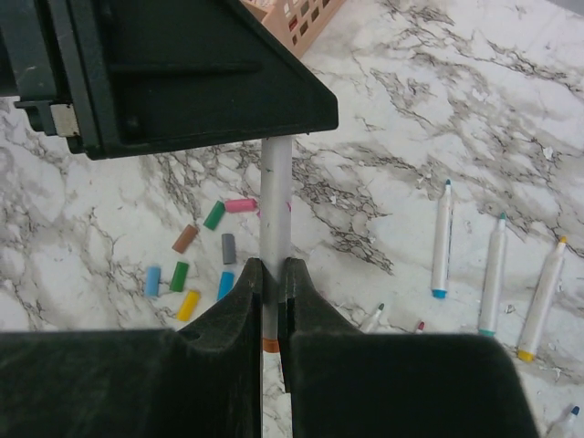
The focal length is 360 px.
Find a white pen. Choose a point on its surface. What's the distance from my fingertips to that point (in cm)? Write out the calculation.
Where the fingertips would meet: at (277, 264), depth ≈ 14.9 cm
White pen: at (534, 326), depth ≈ 29.6 cm
Forward = object depth − fingertip depth = 29.6 − 14.9 = 14.7 cm
Right of the fingertips ≈ 20.8 cm
Down from the fingertips ≈ 7.0 cm
Total distance = √(forward² + right² + down²) = √(14.7² + 20.8² + 7.0²) = 26.4 cm
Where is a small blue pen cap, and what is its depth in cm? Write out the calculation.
Location: (152, 273)
Edges: (150, 296), (154, 267)
Size in the image = √((154 − 150)² + (296 − 267)²) = 29 px
Actual size ≈ 3.1 cm
Distance from the camera = focal length × actual size / size in the image = 360 × 3.1 / 29 = 38.5 cm
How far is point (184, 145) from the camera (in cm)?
11.4
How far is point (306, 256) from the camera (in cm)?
35.4
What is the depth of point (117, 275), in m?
0.389
